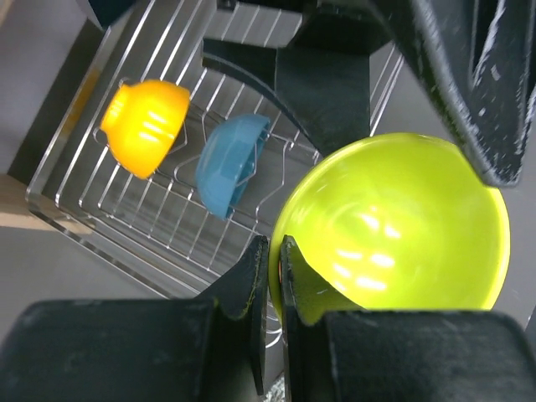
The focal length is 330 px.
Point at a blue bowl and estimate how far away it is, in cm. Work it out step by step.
Pixel: (231, 151)
Edges: (205, 205), (251, 114)
Apparent size = √((251 − 205)² + (205 − 114)²) = 102 px
True size ≈ 10.1 cm
Distance from the camera = focal length × true size ÷ apparent size = 330 × 10.1 ÷ 102 = 32.7 cm
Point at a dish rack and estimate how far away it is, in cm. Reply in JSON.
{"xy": [152, 226], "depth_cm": 42.7}
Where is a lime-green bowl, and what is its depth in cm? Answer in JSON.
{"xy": [394, 218], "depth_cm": 17.7}
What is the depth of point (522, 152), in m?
0.10
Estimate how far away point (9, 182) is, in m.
0.47
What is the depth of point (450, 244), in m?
0.17
